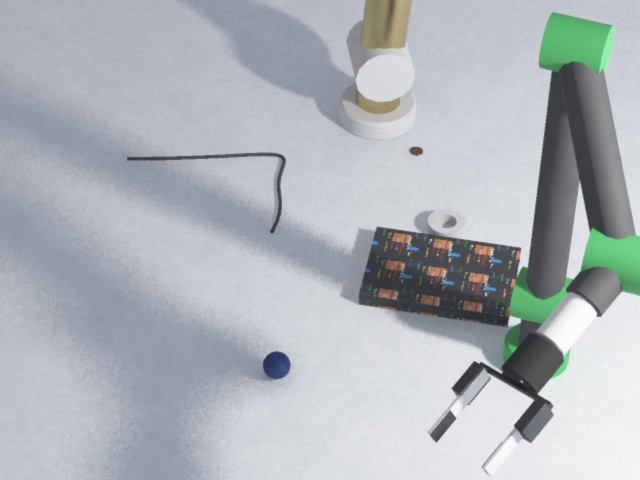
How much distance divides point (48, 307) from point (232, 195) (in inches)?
14.54

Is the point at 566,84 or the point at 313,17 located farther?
the point at 313,17

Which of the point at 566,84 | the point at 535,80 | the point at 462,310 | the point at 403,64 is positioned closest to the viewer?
the point at 566,84

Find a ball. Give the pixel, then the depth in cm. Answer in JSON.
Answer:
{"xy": [276, 365], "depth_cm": 299.5}

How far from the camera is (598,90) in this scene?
2.65 m

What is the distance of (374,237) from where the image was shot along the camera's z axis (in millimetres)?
3219

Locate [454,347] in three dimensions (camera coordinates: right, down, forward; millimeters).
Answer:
(195, 156, 3079)

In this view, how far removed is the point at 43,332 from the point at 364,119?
663 millimetres

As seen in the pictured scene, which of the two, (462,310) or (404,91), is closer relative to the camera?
(462,310)

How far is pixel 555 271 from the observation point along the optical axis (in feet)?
9.56

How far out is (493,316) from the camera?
10.185ft

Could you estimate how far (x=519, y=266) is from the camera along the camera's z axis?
10.539 ft

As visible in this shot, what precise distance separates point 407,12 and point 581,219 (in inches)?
16.57

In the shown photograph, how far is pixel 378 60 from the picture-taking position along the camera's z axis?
333.0cm

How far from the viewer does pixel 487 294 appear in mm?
3131

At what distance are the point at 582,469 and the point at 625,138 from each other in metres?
0.73

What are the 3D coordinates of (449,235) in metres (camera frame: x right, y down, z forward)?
(0.198, -0.007, 3.238)

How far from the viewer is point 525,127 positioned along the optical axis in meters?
3.46
